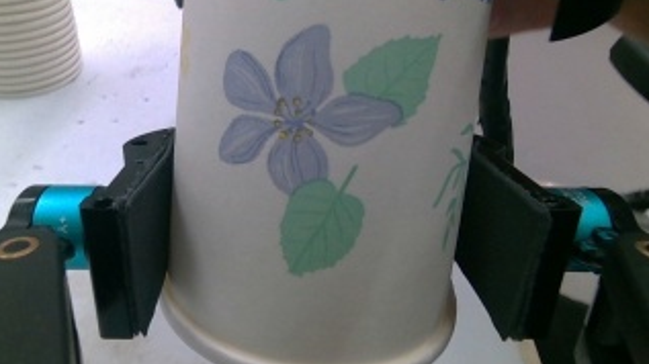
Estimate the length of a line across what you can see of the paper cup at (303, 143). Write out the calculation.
Physical span ≈ 5.2 cm
Endpoints: (177, 135), (467, 154)
Span in the image = √((467 - 177)² + (154 - 135)²) = 291 px
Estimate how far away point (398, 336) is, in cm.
7.8
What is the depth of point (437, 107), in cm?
7.1
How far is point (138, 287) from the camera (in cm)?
7.8
